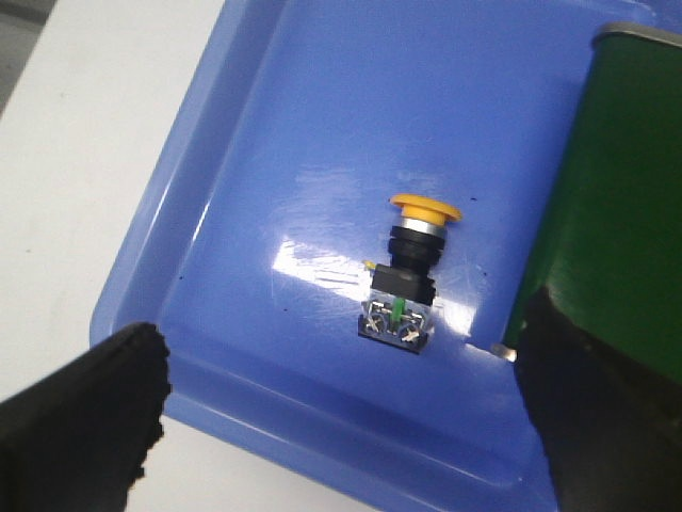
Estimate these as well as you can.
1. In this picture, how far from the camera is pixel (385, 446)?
280 mm
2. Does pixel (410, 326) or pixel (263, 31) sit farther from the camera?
pixel (263, 31)
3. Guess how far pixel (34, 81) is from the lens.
348 mm
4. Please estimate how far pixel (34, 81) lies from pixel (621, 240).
360 mm
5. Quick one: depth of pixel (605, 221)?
228 mm
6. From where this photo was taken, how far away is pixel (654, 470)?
72 mm
